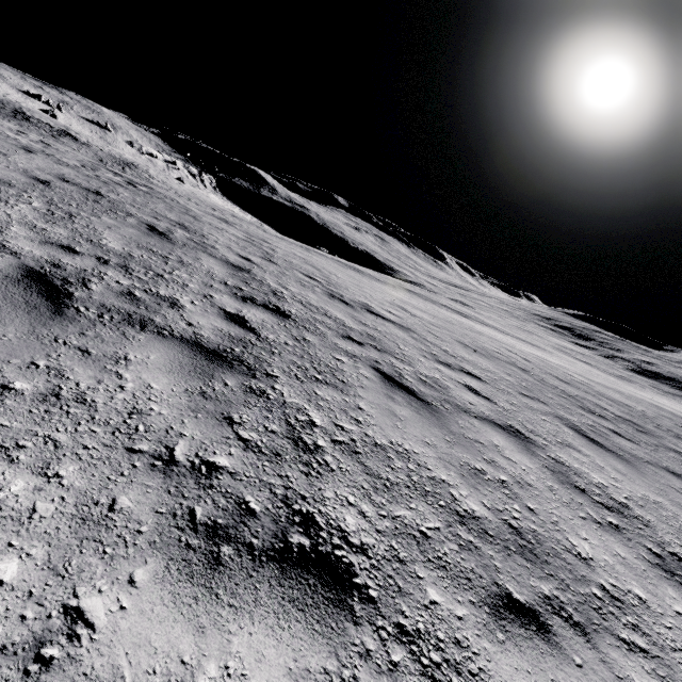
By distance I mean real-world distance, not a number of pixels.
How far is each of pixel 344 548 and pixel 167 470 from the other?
114 centimetres

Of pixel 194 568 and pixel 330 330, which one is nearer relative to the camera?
pixel 194 568

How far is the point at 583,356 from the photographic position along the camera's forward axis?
69.0 m

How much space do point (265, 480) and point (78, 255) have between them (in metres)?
4.00

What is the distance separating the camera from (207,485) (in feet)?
6.66

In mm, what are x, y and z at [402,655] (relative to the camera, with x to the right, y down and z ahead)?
(288, 1482, 1604)

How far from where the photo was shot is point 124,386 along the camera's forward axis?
8.21 ft

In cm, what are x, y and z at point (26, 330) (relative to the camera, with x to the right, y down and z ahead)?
(-241, -8, 261)

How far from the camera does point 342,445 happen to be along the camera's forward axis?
2928 millimetres

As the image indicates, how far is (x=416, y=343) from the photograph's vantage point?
742 centimetres

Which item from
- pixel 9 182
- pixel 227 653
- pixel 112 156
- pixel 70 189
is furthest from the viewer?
pixel 112 156

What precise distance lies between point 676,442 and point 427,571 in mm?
10891

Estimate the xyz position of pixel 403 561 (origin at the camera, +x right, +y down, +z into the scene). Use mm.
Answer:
(385, 1359, 2105)

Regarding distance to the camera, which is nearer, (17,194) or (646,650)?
(646,650)

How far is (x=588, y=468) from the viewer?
4.80 m

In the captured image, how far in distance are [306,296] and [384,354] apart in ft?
7.75

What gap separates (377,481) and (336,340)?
2.92 meters

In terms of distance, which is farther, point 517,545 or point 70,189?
point 70,189

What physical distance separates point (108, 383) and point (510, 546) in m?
3.26

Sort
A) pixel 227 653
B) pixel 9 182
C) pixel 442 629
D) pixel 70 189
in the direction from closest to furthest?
pixel 227 653, pixel 442 629, pixel 9 182, pixel 70 189

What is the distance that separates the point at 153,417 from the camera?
235 centimetres

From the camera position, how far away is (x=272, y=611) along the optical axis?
5.13ft

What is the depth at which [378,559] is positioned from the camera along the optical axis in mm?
2041
